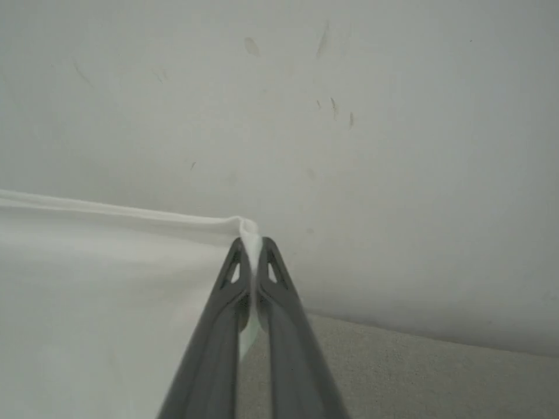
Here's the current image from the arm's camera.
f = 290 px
Find which of the spot at (517, 146) and the spot at (517, 315) lies farther from the camera.
=> The spot at (517, 315).
Which has the larger distance to the camera, the spot at (205, 174) or the spot at (515, 328)?
=> The spot at (515, 328).
How far away does the spot at (444, 263) sit from the point where this was shot, in meters?
=> About 0.38 metres.
Looking at this photo, what's the depth of the spot at (251, 168), in meters?
=> About 0.34 metres.
I'd like the distance from the camera to the spot at (166, 182). In meters, please.
=> About 0.37 metres.
Straight-line distance, the spot at (251, 168) to the spot at (517, 315), in meters?
=> About 0.42 metres.
